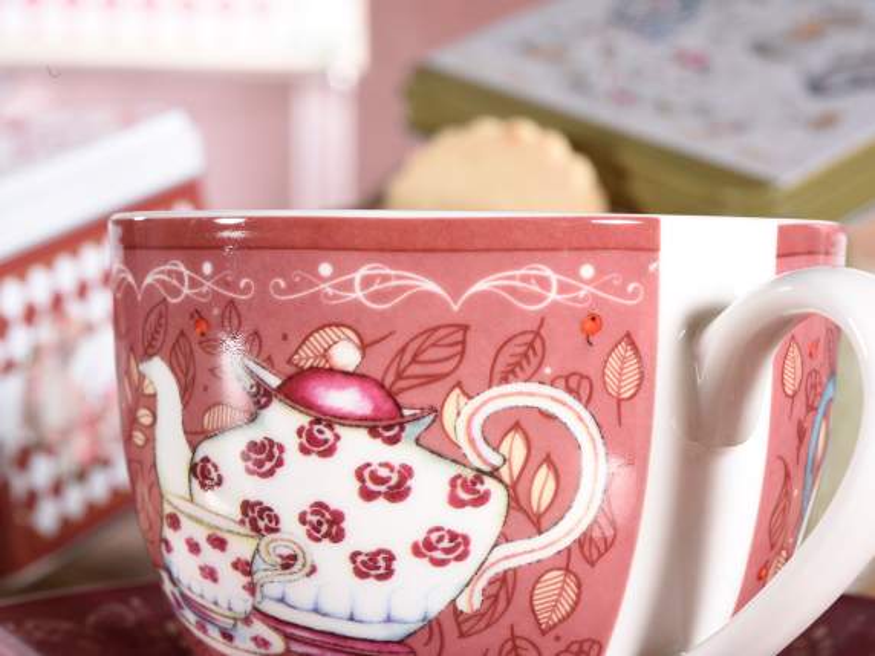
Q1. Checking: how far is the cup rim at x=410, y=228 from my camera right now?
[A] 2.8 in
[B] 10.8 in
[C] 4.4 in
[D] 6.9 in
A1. [B]

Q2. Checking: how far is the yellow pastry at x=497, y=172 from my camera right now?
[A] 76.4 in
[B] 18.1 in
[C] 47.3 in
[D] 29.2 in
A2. [B]

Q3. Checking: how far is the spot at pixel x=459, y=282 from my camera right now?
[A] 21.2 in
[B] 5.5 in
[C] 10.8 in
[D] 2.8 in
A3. [C]

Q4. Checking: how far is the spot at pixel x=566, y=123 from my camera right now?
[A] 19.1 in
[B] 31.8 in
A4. [A]

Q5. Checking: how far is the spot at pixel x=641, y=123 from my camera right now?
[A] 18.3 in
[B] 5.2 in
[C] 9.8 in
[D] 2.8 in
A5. [A]

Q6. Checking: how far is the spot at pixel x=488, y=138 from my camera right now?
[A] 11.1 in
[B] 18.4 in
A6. [B]

